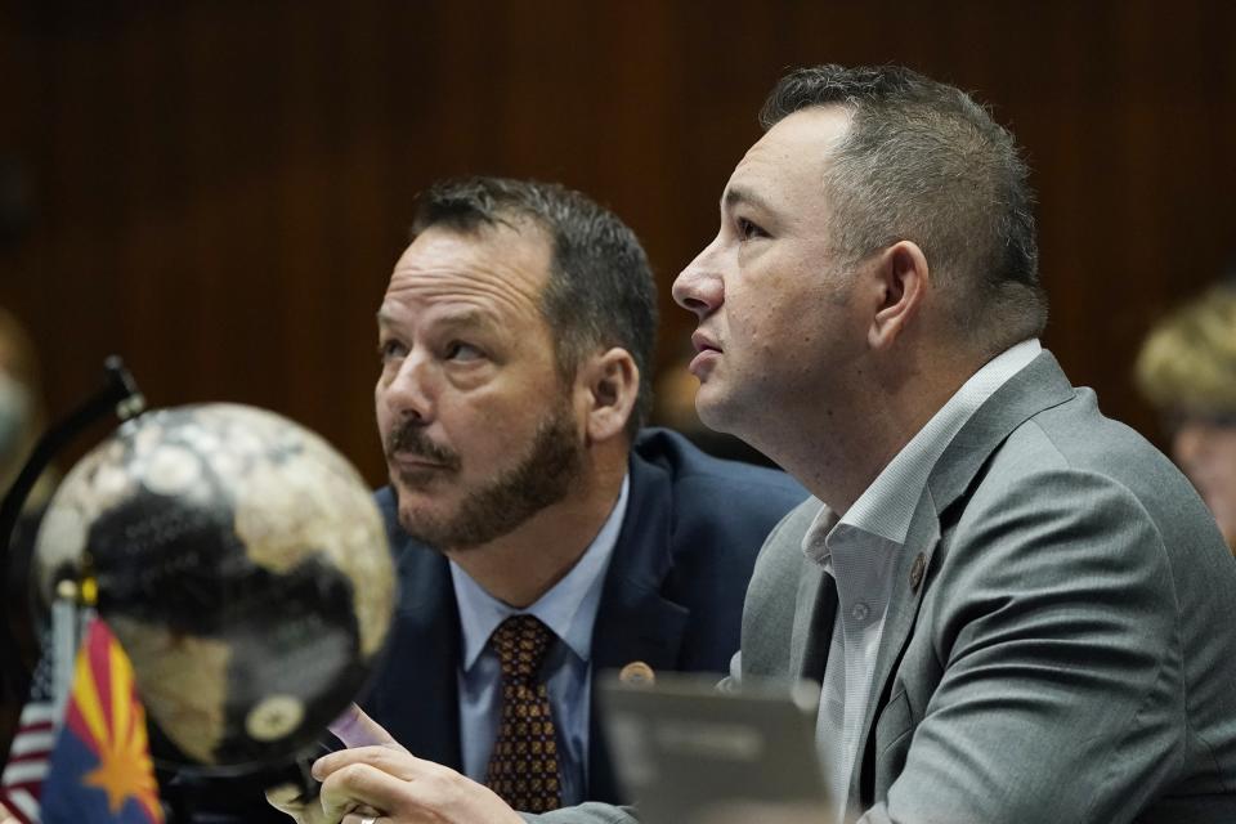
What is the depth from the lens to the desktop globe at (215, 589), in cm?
502.6
